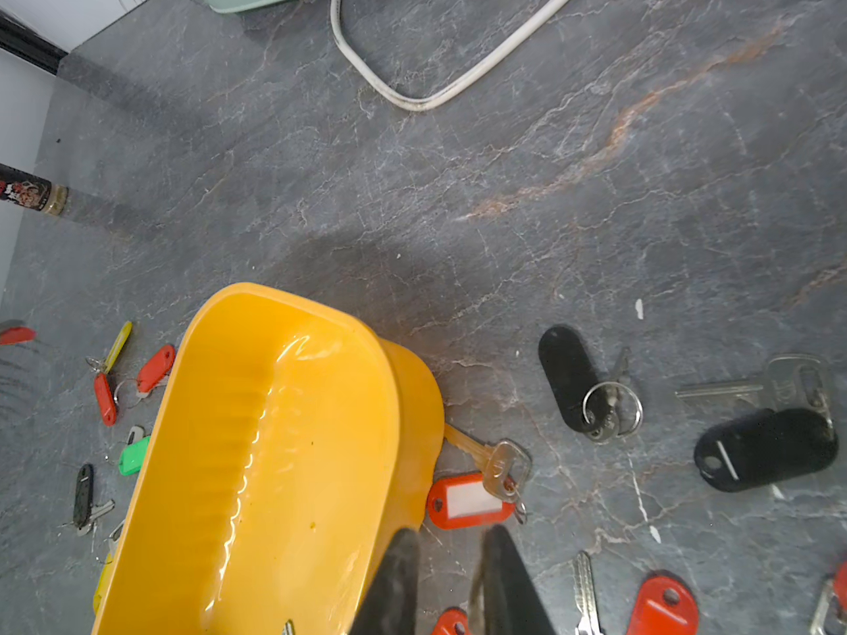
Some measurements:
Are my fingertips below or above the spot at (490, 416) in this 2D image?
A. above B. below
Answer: B
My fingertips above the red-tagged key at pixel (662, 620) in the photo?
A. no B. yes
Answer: B
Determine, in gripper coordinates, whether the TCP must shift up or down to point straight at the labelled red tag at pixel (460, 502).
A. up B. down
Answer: B
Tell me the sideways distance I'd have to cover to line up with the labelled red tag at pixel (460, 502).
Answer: 4 mm right
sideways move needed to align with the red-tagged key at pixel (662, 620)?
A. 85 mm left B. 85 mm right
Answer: B
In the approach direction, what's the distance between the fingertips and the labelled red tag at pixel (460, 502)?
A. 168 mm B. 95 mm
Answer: B
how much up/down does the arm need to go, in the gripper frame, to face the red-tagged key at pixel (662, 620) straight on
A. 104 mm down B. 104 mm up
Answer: A
